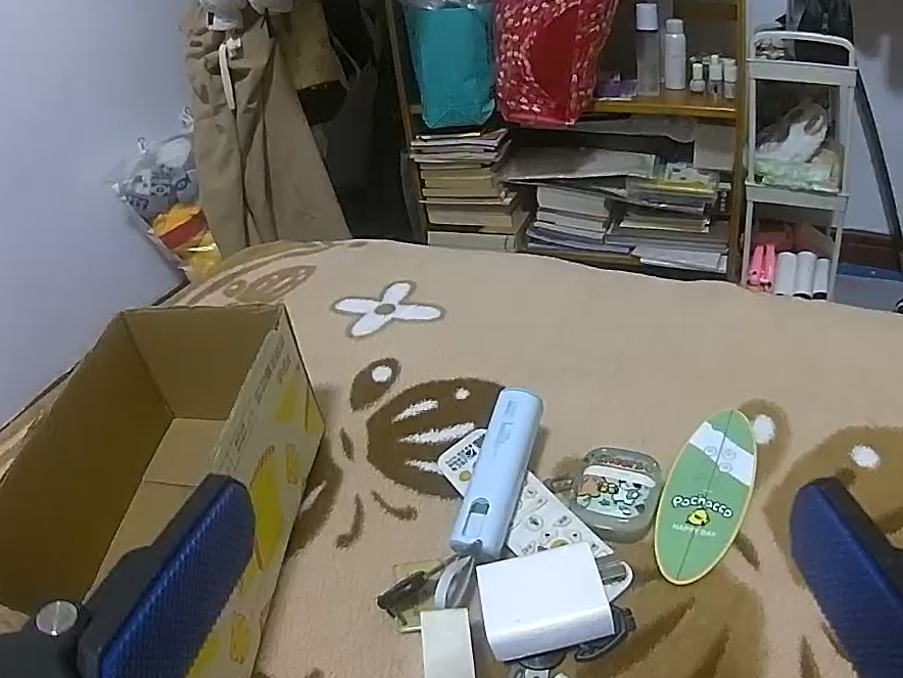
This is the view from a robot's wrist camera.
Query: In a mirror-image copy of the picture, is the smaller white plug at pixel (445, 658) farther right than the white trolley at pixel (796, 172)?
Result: yes
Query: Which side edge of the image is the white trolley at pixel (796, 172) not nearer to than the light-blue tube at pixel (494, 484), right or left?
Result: left
